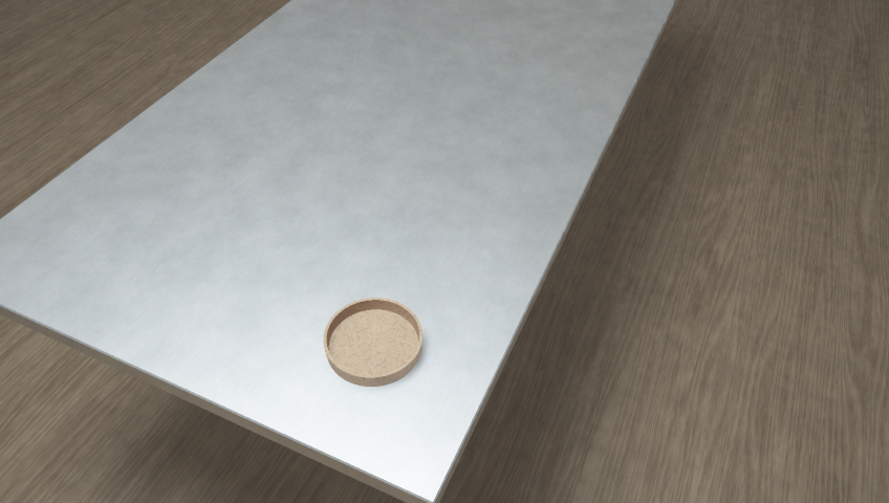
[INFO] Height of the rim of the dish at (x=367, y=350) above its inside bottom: 1.9 centimetres
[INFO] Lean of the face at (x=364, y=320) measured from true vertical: 90 deg
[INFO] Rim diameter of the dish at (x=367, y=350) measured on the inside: 11.4 centimetres
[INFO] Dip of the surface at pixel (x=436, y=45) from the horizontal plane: 0 deg
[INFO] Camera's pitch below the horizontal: 46 deg
